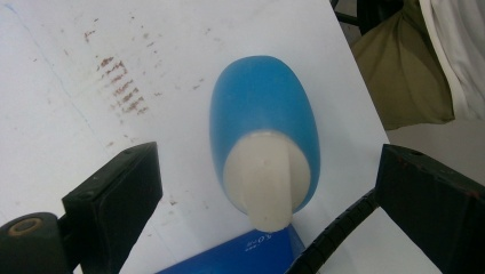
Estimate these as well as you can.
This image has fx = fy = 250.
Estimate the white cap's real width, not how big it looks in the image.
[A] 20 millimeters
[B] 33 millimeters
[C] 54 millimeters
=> [B]
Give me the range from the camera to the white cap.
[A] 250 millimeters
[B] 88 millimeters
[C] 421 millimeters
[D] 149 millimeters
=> [B]
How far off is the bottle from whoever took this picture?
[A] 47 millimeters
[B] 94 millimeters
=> [B]
